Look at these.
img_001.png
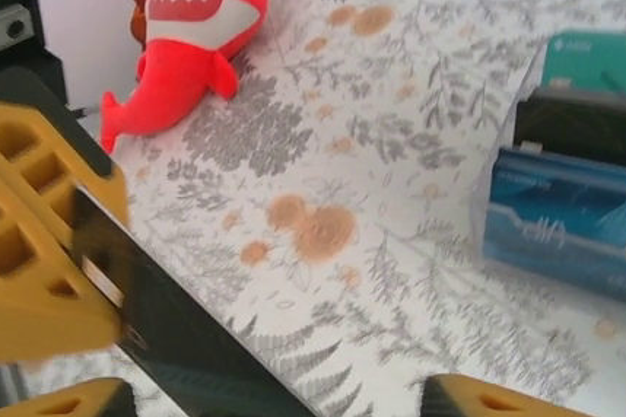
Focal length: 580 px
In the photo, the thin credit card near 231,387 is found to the left of the gripper.
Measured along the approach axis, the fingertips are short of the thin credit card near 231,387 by 2.2 cm.
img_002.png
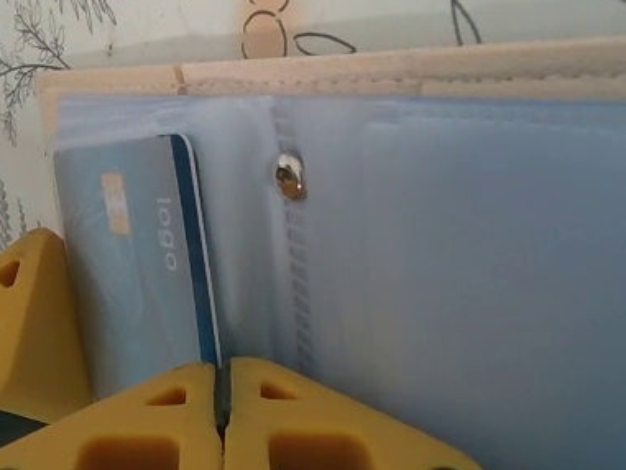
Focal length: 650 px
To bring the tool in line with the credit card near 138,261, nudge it left.
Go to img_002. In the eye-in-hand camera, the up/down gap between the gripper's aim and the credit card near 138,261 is 0.4 cm up.
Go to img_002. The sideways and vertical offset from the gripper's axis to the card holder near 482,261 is 2.9 cm right and 3.0 cm up.
